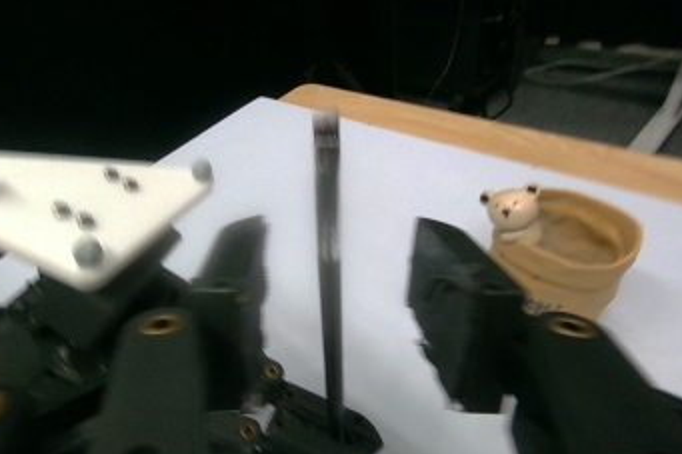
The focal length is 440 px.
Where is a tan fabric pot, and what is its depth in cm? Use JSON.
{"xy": [569, 269], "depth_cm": 24.4}
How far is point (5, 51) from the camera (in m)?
0.892
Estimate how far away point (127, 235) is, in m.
0.114
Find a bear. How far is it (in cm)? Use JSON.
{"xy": [513, 203], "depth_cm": 25.3}
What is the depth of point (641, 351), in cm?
27.6
